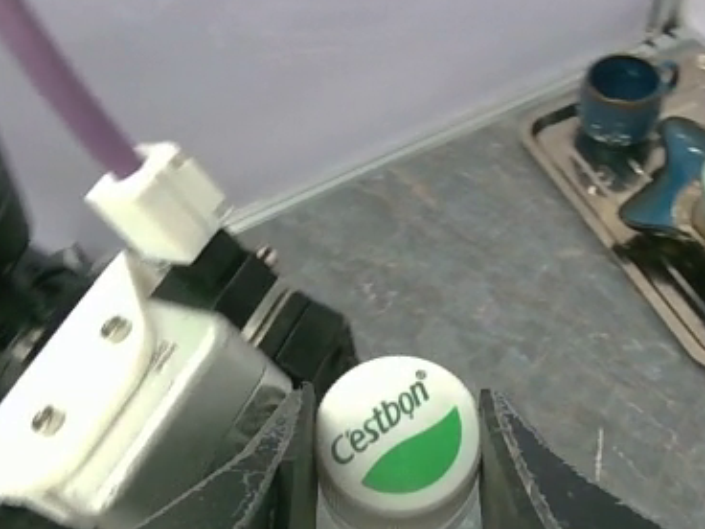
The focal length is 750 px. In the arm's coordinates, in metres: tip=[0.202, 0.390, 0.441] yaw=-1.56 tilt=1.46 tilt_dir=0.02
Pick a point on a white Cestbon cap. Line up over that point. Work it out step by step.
White Cestbon cap: at (399, 434)
Where the gripper would land: (402, 406)
Error right in the picture ≈ 0.001 m
Error up in the picture ≈ -0.010 m
Picture right, in the arm's axes = (cos(yaw), sin(yaw)) = (cos(-1.56), sin(-1.56)) = (0.011, -1.000)
Picture up, in the arm's axes = (-sin(yaw), cos(yaw)) = (1.000, 0.011)
Move = error right × picture right + error up × picture up = 0.001 × (0.011, -1.000) + (-0.010) × (1.000, 0.011) = (-0.010, -0.001) m
New position = tip + move = (0.202, 0.390) + (-0.010, -0.001) = (0.192, 0.389) m
Distance to move = √((-0.010)² + (-0.001)²) = 0.010 m
Lined up before the move (within 0.02 m)? 0.010 < 0.02, so yes
